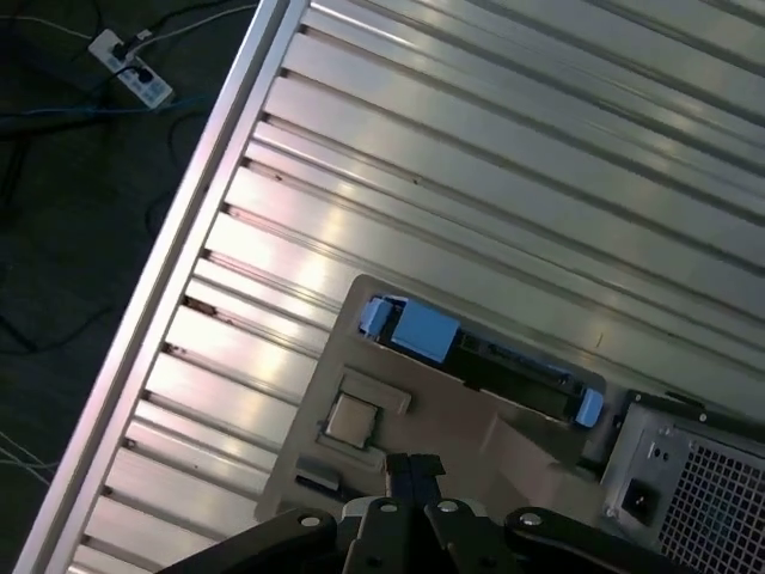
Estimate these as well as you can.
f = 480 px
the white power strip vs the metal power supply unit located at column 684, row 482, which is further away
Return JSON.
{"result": "white power strip"}
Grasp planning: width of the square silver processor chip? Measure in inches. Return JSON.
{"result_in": 1.3}
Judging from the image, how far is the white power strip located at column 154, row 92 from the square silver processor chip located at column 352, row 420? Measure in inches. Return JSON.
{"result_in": 46.6}
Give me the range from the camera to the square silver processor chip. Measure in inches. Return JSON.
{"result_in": 14.0}
